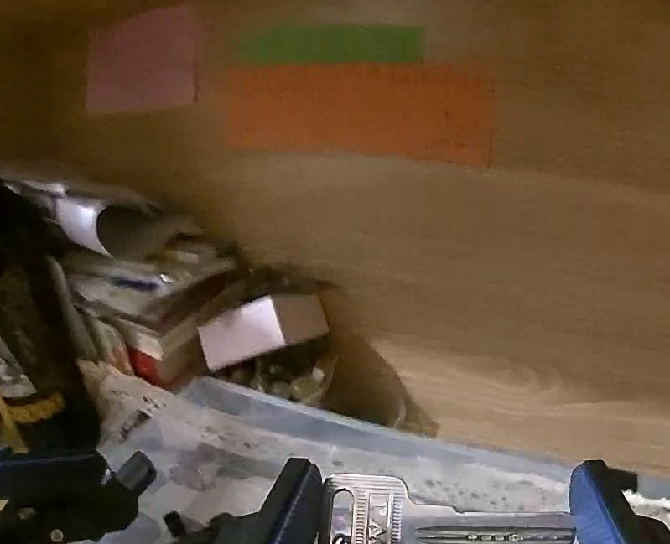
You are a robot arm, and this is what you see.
Operator: Is the silver key at pixel (415, 531) less than 6 centimetres away from where the picture was taken?
Robot: no
Operator: Do you think the surface at (342, 106) or the surface at (49, 84) is closer to the camera?
Robot: surface at (342, 106)
Operator: If I'm looking through this camera, how far away is the surface at (267, 289) (cm)? Roughly is fine.
Robot: 37
Operator: How far is the surface at (402, 135) from where the picture was taken (cm)? Roughly is fine.
Robot: 34
Operator: Of the two, the surface at (542, 111) and the surface at (91, 97), which is closest to the camera?
Robot: surface at (542, 111)
Operator: What's the straight distance from the surface at (342, 106) over to the silver key at pixel (415, 531) (cm)? Roughly is fine.
Robot: 30
Operator: Can you estimate how far the surface at (49, 84) is from the surface at (402, 135) (cm)? Roughly is fine.
Robot: 41
Operator: Need depth of the surface at (398, 12) from the camera. Use cm. Roughly is fine.
Robot: 31
